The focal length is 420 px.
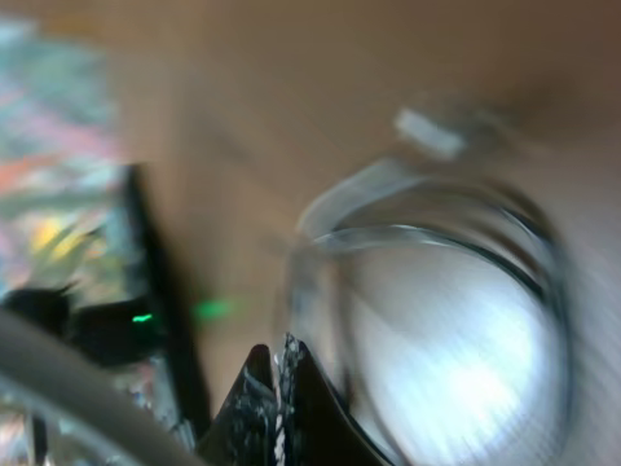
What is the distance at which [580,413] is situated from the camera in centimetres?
14.6

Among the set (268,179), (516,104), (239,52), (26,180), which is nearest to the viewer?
(516,104)

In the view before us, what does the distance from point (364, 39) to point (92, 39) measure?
2.084ft

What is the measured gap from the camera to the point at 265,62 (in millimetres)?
276

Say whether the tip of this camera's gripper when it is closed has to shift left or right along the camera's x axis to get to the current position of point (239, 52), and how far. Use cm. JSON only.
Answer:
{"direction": "left", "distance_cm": 4.2}

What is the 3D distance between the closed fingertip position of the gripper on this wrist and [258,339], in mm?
209

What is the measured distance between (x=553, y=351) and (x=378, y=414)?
9.4cm

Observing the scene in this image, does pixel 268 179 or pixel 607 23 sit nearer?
pixel 607 23

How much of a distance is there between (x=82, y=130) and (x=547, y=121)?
932 millimetres

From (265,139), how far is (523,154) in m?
0.166

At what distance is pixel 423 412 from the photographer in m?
0.193

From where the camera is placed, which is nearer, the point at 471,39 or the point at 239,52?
the point at 471,39

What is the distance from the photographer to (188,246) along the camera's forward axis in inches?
15.14

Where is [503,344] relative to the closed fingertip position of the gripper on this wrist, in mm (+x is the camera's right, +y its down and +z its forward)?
(82, 7, 70)

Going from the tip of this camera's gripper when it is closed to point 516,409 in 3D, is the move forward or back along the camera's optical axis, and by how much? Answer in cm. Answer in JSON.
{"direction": "forward", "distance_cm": 6.7}

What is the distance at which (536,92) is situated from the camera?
0.498 ft

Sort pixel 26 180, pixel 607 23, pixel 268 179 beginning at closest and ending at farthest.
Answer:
1. pixel 607 23
2. pixel 268 179
3. pixel 26 180

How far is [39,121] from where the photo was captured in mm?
802

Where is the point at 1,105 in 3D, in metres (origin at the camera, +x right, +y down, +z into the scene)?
(-0.589, -0.244, 0.739)

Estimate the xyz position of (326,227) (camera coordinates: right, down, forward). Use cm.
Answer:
(0.8, -0.3, 23.6)

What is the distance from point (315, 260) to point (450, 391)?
0.099 metres

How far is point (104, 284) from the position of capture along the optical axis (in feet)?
1.471

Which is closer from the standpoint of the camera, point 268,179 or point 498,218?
point 498,218

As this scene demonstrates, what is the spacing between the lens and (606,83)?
0.137 meters

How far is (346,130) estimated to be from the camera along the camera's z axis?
0.222 m

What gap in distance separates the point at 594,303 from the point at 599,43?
3.19 inches

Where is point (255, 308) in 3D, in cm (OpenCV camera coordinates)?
(-4.0, 5.4, 29.9)
